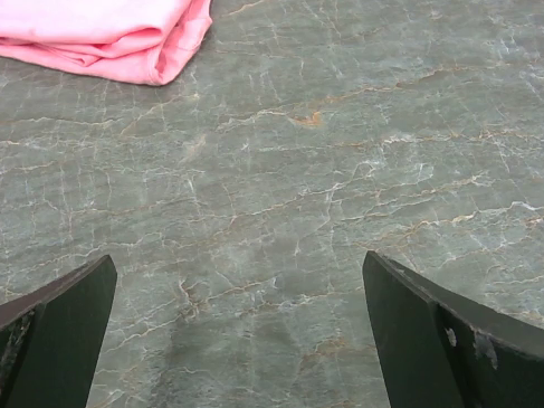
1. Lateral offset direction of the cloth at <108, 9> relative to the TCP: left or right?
left
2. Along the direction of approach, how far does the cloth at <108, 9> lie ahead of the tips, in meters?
around 0.234 meters
